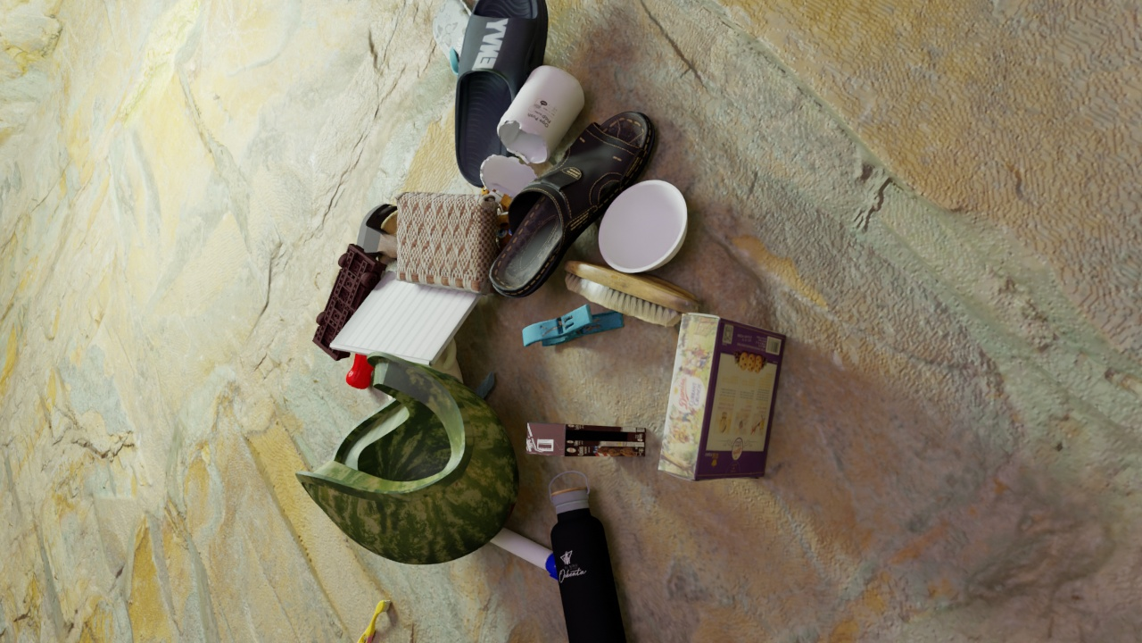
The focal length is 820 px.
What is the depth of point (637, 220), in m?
0.892
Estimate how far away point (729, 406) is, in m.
0.754
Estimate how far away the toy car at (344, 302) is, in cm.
121.7
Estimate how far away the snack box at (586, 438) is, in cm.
87.2
